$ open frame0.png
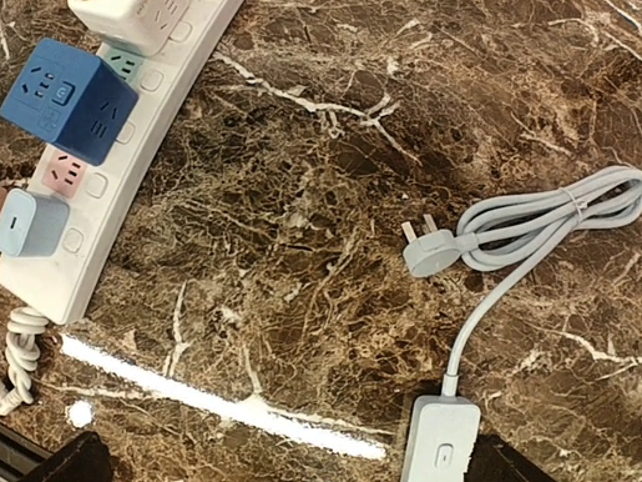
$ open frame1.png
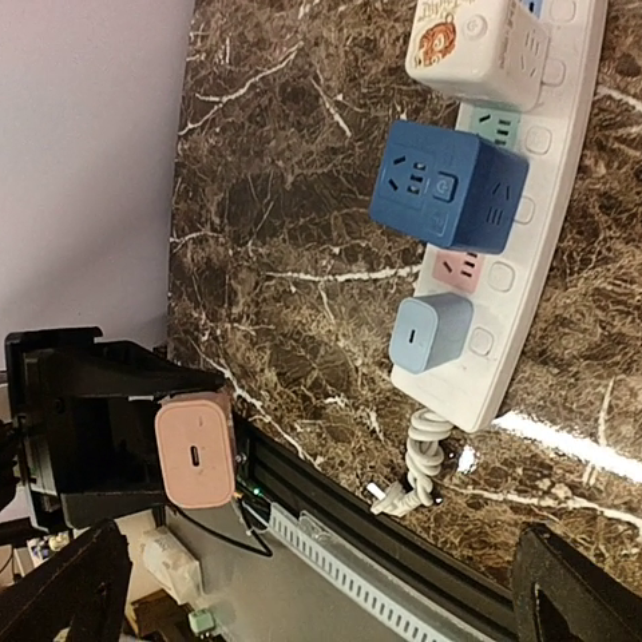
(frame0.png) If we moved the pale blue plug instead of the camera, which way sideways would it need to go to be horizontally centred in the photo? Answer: right
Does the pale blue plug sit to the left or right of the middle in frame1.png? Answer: right
